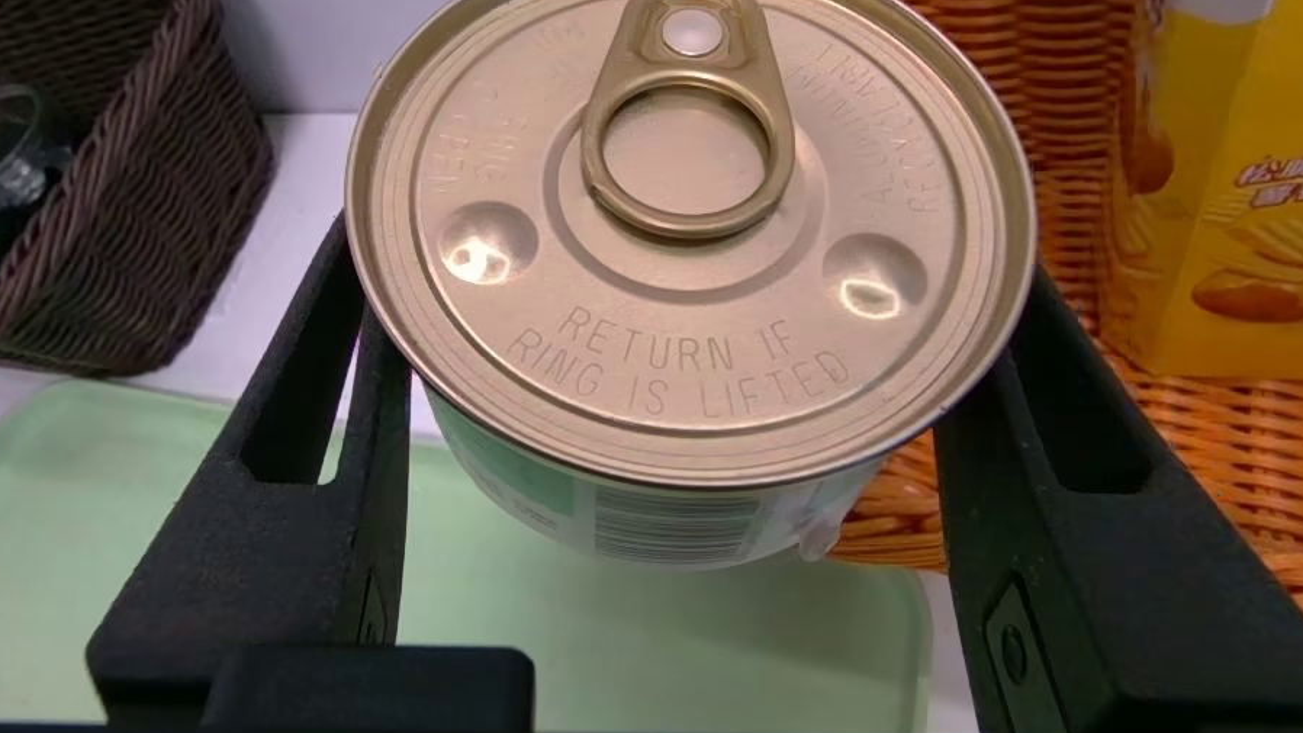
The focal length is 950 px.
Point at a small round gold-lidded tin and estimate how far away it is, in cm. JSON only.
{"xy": [692, 314], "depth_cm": 9.2}
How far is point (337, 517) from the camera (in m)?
0.081
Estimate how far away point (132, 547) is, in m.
0.355
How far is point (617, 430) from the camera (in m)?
0.086
